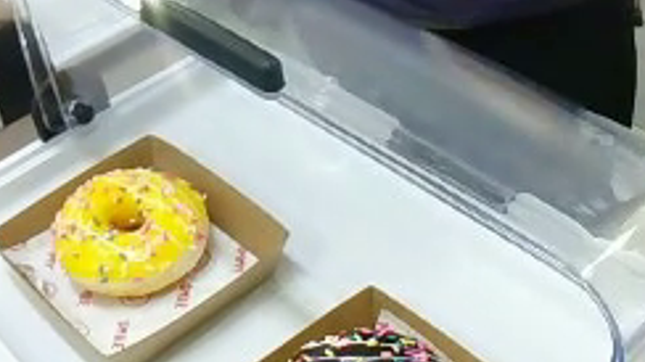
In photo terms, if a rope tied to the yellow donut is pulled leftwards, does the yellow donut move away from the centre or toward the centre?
away from the centre
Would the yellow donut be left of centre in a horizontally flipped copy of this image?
no
